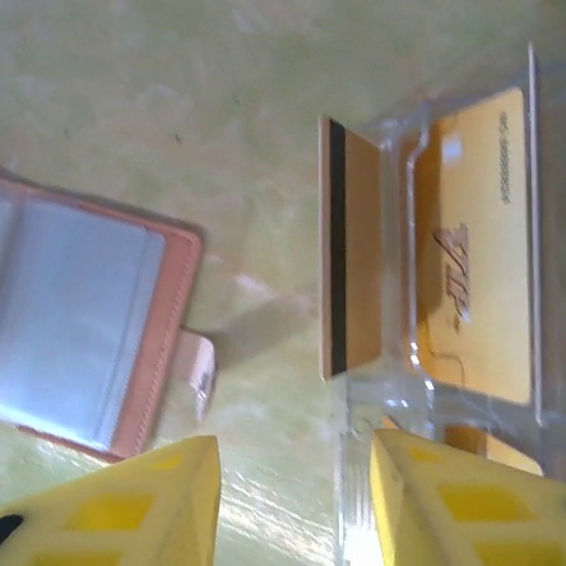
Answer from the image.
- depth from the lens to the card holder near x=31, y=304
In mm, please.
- 215mm
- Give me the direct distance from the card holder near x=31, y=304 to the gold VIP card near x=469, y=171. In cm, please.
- 18.5cm
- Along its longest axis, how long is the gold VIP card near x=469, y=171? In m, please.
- 0.086m
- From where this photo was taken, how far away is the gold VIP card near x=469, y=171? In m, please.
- 0.152m
